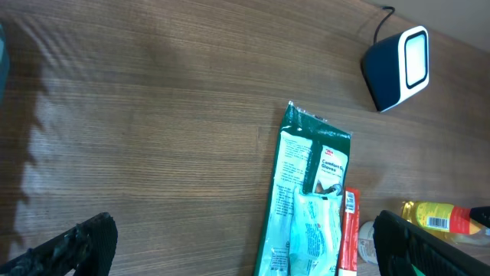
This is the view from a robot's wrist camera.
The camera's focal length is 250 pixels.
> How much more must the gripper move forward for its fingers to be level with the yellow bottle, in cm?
22.0
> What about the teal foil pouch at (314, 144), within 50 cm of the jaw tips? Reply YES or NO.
YES
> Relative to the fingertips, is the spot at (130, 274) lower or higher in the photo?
lower
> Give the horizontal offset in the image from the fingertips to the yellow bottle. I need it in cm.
right 30.7
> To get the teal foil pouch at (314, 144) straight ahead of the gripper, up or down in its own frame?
down
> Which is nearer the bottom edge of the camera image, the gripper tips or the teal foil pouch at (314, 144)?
the gripper tips
